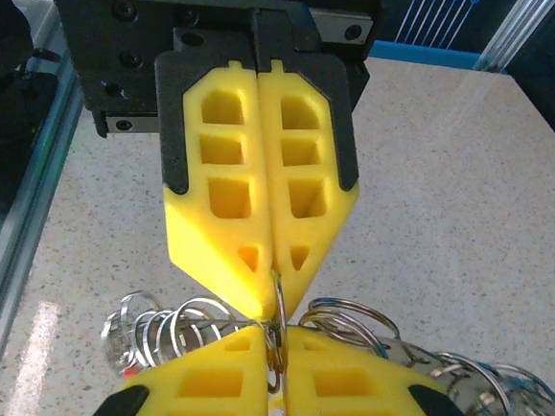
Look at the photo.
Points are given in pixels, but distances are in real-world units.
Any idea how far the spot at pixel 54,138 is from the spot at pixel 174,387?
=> about 43.0 centimeters
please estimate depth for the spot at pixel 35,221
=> about 34.3 centimeters
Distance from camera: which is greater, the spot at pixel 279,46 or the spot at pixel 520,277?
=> the spot at pixel 520,277
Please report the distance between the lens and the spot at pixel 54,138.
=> about 41.0 centimeters
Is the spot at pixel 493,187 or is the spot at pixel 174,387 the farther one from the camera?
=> the spot at pixel 493,187
